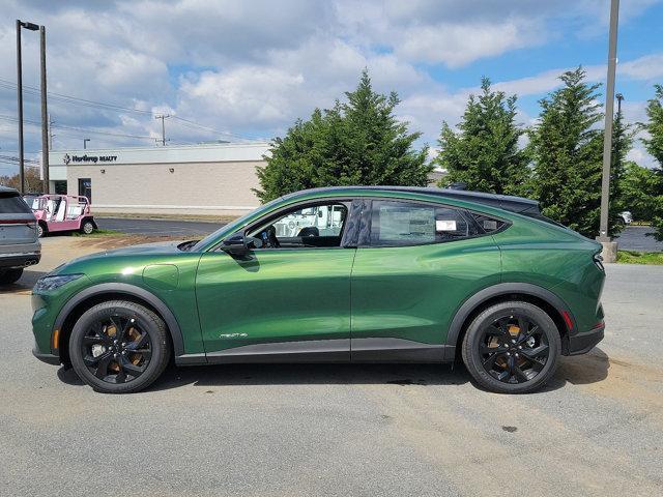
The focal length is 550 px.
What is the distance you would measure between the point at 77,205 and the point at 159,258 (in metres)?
20.4

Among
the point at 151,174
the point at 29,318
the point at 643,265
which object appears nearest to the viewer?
the point at 29,318

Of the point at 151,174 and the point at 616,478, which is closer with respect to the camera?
the point at 616,478

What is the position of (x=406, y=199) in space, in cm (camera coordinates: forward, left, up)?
(443, -60, 39)

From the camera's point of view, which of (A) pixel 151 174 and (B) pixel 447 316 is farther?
(A) pixel 151 174

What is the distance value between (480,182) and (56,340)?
12.8 metres

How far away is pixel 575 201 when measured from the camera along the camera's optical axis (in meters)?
14.4

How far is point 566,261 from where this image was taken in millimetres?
4258

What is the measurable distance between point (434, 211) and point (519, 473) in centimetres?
204

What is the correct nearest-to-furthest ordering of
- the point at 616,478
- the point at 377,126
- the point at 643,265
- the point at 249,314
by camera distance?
the point at 616,478 → the point at 249,314 → the point at 643,265 → the point at 377,126

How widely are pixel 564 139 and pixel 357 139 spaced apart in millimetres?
5602

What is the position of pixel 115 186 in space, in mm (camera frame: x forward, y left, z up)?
(50125, 19543, 5577)

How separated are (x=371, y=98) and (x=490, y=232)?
1336cm

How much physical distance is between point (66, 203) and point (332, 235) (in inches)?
816

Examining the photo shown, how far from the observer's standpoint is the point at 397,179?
1647 centimetres

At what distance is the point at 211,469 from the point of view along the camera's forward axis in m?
3.16

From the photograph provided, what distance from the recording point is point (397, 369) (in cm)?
499

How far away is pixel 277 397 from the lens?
169 inches

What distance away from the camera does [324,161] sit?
16.9m

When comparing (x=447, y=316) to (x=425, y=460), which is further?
(x=447, y=316)

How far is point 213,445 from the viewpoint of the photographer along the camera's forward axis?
3471 mm

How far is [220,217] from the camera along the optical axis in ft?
136

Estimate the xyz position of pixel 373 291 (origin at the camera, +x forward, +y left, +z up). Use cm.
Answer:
(420, -32, -33)
